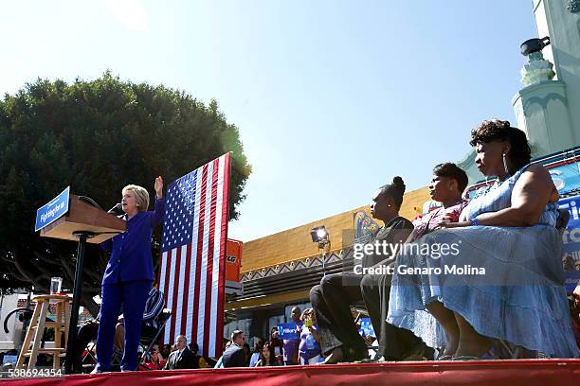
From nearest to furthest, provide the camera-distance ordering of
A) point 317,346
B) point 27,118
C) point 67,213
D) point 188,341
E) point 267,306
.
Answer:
1. point 67,213
2. point 317,346
3. point 188,341
4. point 27,118
5. point 267,306

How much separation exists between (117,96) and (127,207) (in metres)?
12.2

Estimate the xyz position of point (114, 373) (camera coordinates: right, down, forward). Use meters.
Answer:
(-0.73, 0.75, 2.03)

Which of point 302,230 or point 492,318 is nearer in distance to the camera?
point 492,318

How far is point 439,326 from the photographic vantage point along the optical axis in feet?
6.94

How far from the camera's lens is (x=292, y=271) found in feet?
52.1

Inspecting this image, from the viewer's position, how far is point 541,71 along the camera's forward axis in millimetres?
12555

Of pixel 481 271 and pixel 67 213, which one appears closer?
pixel 481 271

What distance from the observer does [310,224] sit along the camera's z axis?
16.9m

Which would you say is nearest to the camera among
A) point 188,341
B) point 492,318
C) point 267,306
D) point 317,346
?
point 492,318

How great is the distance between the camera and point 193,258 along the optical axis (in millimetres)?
8141

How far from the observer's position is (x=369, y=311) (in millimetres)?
2506

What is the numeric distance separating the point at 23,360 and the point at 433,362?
4.24 meters

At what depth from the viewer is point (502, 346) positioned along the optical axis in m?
1.84

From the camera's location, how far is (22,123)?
1373 cm

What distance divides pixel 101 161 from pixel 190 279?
7203mm

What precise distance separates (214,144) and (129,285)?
1265 centimetres

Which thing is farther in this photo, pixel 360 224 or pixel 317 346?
pixel 360 224

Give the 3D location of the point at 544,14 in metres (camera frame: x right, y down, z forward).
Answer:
(6.72, -4.72, 12.95)

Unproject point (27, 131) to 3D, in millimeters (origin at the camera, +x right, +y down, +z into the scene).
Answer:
(-7358, -1737, 13711)

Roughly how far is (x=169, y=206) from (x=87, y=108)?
6.51 m

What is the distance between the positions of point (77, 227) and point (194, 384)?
1.60 m

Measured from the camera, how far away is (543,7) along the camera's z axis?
1302 centimetres
